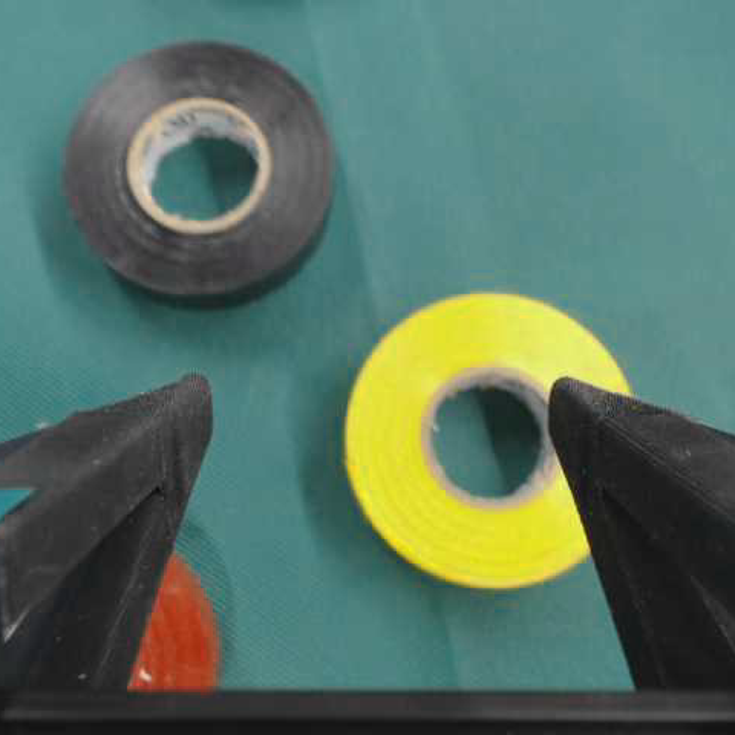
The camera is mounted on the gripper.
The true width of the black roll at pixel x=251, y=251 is 69 millimeters.
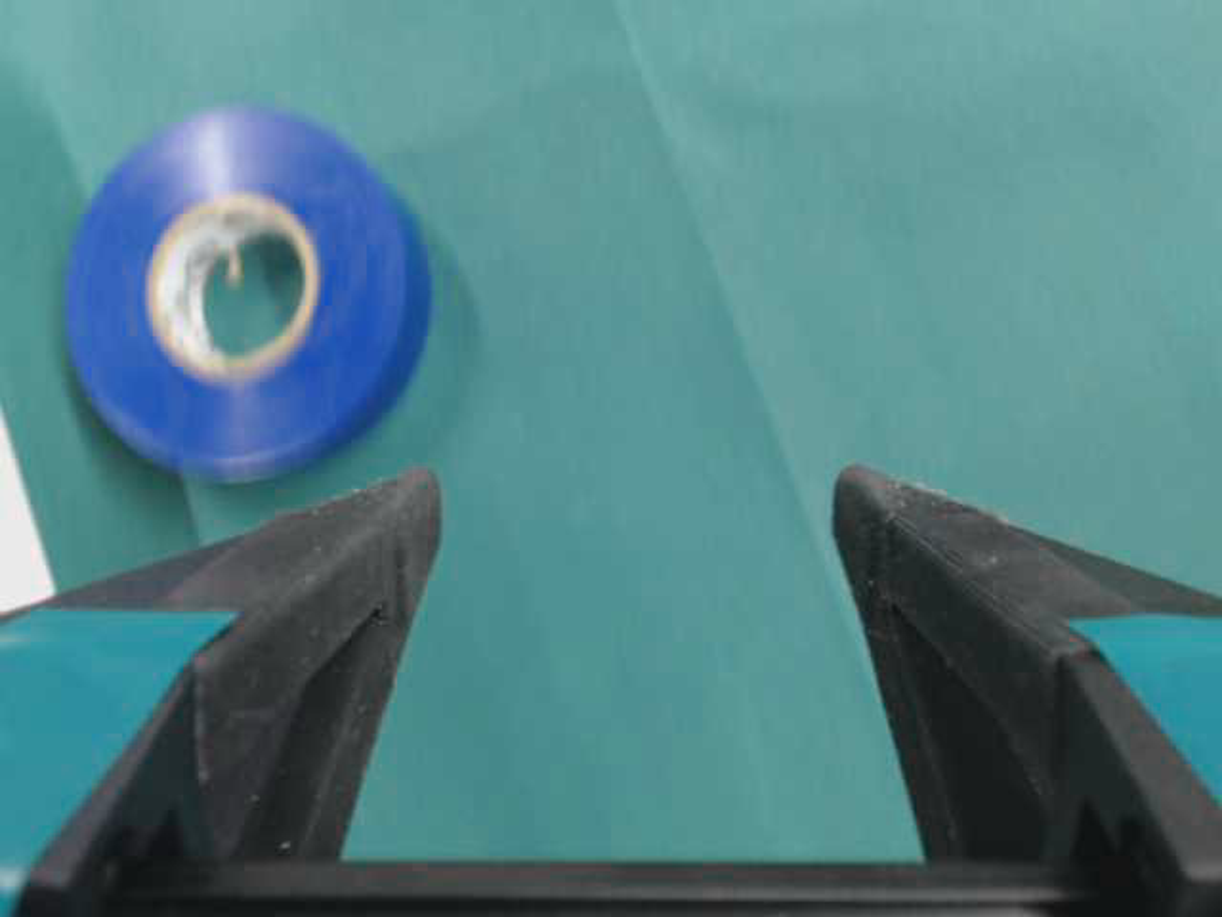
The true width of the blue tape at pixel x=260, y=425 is 76 millimeters.
